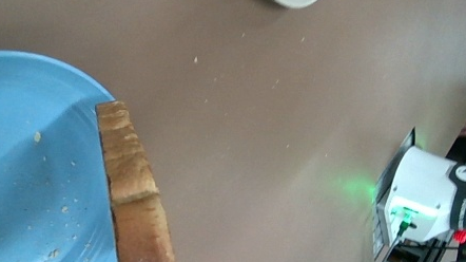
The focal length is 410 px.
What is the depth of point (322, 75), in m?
0.521
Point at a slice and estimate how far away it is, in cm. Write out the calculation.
Location: (134, 220)
Edges: (113, 217), (164, 210)
Span in pixels = √((164 - 113)² + (217 - 210)²) = 51 px
Real span ≈ 1.6 cm
Depth = focal length × real span / span in pixels = 410 × 1.6 / 51 = 12.9 cm
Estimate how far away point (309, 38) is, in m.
0.477
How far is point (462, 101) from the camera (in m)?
1.105
